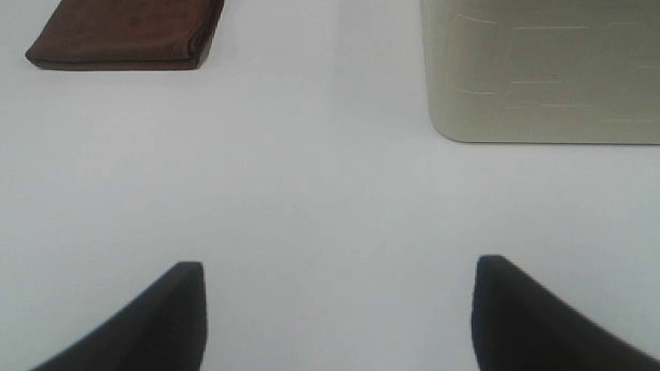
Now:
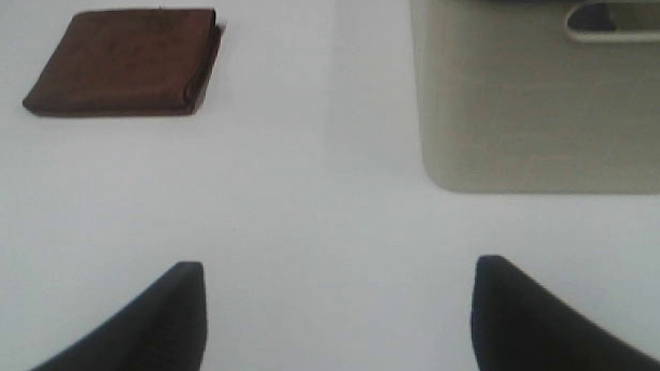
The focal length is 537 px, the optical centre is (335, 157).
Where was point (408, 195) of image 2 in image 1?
[413, 148]
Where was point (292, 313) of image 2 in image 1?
[296, 259]
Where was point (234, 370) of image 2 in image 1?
[238, 312]
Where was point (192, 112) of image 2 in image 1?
[196, 66]
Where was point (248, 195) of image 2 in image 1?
[252, 147]
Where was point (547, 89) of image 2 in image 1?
[558, 32]
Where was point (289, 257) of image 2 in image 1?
[293, 206]
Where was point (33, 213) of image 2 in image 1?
[37, 161]
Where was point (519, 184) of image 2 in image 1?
[525, 137]
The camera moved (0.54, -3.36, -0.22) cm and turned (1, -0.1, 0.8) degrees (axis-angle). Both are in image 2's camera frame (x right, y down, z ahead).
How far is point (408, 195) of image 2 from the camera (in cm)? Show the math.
Match in image 1: (413, 148)
Lens distortion: small
Without the rotation = (413, 148) rotated by (-1, 0.1, -0.8) degrees = (414, 156)
Parallax in y = 156 − 195 = -39 px
Pixels from centre = 156 − 157 = -1 px
Depth = (focal length × move down − pixels from centre × move ahead) / parallax = (537 × (-3.36) − (-1) × (-0.22)) / (-39) = (-1804.32 − 0.22) / (-39) = -1804.54 / (-39) = 46.3 cm
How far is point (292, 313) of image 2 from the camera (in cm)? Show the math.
Match in image 1: (296, 259)
Lens distortion: small
Without the rotation = (296, 259) rotated by (-1, 0.1, -0.8) degrees = (298, 269)
Parallax in y = 269 − 313 = -44 px
Pixels from centre = 269 − 157 = 112 px
Depth = (focal length × move down − pixels from centre × move ahead) / parallax = (537 × (-3.36) − 112 × (-0.22)) / (-44) = (-1804.32 − (-24.64)) / (-44) = -1779.68 / (-44) = 40.4 cm
